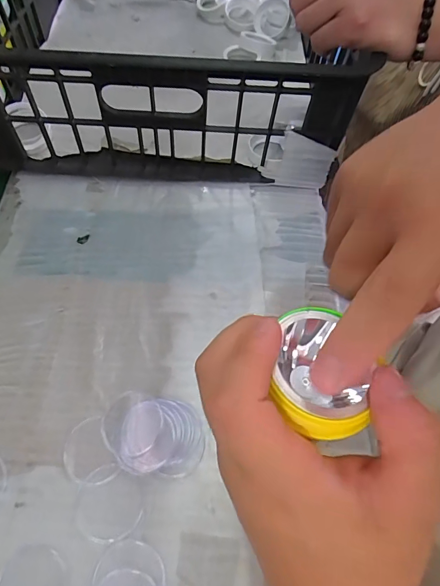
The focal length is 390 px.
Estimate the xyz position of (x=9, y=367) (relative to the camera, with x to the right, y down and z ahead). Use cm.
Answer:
(-16.6, 5.7, 30.2)

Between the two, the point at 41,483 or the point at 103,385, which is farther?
the point at 103,385

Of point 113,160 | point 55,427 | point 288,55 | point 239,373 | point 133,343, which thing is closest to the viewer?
point 239,373

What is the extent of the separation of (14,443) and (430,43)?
0.447 meters

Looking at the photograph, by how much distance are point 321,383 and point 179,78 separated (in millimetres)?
273

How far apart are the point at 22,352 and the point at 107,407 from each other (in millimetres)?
84

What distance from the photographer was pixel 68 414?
29.3 centimetres

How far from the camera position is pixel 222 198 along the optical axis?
39.8cm

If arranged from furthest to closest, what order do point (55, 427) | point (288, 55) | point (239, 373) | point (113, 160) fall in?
point (288, 55)
point (113, 160)
point (55, 427)
point (239, 373)

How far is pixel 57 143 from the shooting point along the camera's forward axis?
42.4cm

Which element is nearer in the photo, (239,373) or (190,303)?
(239,373)

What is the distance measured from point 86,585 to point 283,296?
0.245m

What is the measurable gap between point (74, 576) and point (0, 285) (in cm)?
22.7

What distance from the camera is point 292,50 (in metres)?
0.532

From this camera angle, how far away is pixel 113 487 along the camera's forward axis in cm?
27.3

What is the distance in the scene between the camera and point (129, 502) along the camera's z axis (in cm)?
27.1

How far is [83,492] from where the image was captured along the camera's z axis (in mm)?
271

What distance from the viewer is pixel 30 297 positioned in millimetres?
333

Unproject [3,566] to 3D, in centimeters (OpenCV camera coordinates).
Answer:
(-13.4, 16.8, 24.9)

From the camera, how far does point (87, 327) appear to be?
1.068ft

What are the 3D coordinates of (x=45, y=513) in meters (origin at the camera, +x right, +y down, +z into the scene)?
(-0.116, 0.144, 0.263)

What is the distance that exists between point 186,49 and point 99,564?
59.8cm
